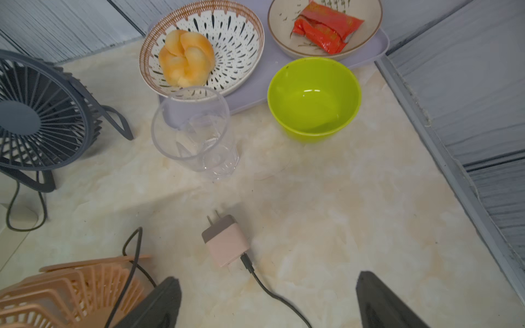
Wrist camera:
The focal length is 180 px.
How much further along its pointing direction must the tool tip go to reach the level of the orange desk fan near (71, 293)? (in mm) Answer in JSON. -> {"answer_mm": 18}
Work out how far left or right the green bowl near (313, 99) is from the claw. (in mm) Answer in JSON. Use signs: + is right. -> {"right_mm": 78}
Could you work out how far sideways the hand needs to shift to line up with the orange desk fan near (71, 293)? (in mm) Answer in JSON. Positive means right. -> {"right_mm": -135}
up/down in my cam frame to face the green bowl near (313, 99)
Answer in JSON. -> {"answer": "up"}
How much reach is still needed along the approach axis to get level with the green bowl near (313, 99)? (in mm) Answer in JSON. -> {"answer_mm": 230}
